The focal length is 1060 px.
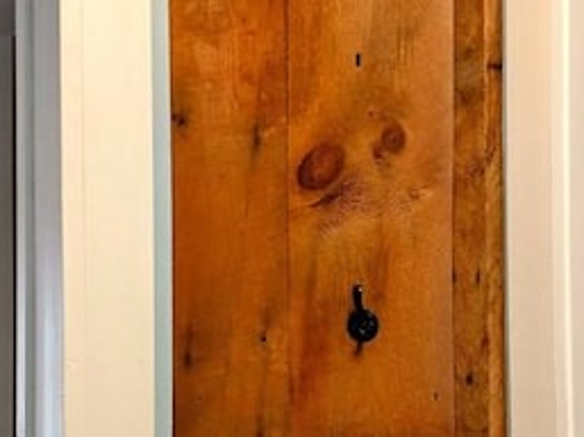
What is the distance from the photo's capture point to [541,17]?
1235mm

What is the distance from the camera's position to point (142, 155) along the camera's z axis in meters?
1.14

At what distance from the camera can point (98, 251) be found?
110 centimetres

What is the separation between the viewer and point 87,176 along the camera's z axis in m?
1.11

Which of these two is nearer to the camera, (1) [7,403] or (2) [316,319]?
(2) [316,319]

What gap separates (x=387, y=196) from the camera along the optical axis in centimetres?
132

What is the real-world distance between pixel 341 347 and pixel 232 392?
5.8 inches

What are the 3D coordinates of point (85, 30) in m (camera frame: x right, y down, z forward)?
(-0.21, -0.19, 1.13)

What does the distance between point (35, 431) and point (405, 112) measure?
58 cm

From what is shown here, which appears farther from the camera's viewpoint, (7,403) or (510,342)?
(7,403)

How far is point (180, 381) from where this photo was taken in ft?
4.12

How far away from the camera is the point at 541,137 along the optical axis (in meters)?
1.23

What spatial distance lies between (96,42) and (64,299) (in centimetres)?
27

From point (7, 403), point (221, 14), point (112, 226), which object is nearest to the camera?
point (112, 226)

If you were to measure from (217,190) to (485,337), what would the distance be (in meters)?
0.37

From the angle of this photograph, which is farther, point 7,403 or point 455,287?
point 7,403

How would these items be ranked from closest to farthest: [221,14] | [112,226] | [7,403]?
[112,226] < [221,14] < [7,403]

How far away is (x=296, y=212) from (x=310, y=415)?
0.83ft

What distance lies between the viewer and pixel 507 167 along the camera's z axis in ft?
4.15

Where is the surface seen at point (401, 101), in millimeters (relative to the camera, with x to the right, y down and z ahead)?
(136, -144, 1324)

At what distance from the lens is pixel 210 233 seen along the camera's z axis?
50.8 inches

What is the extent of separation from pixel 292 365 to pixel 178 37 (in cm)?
42

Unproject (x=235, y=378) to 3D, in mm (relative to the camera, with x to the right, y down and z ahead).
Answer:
(-69, 195, 1291)
